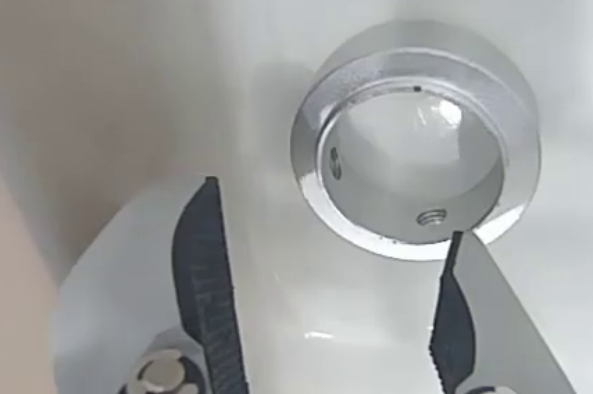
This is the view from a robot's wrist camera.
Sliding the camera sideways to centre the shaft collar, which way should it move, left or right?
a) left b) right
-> b
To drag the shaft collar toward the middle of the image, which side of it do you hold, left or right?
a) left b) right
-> a
